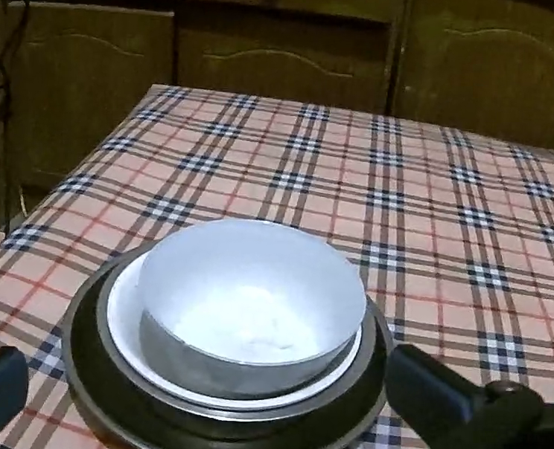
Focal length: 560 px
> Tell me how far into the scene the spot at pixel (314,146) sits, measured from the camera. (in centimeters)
66.1 centimeters
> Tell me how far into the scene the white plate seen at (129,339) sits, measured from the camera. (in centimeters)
29.3 centimeters
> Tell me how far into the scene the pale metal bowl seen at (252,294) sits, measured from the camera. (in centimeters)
35.1 centimeters
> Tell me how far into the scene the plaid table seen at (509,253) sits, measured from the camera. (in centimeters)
51.4 centimeters
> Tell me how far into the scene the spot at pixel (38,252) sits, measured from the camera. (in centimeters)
41.1 centimeters
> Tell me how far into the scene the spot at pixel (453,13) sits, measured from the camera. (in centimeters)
81.6 centimeters
